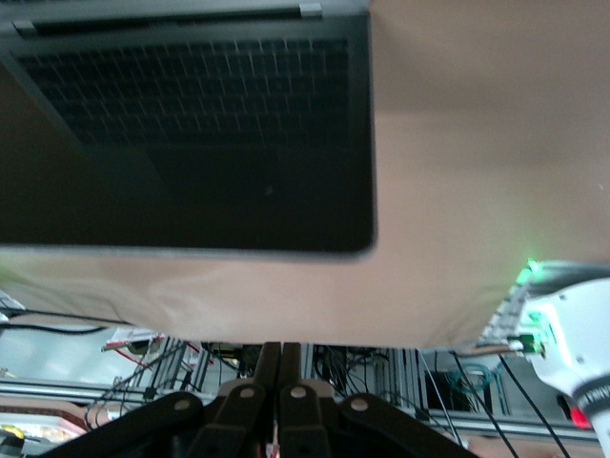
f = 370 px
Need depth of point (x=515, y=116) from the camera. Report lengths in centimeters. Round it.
approx. 30 centimeters
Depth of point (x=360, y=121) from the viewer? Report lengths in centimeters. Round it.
approx. 18 centimeters
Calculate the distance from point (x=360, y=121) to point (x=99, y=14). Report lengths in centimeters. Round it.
approx. 22 centimeters
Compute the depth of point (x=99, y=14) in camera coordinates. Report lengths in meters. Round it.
approx. 0.27 meters
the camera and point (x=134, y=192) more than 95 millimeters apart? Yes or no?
yes
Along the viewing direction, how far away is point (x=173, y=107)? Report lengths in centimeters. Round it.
approx. 20 centimeters
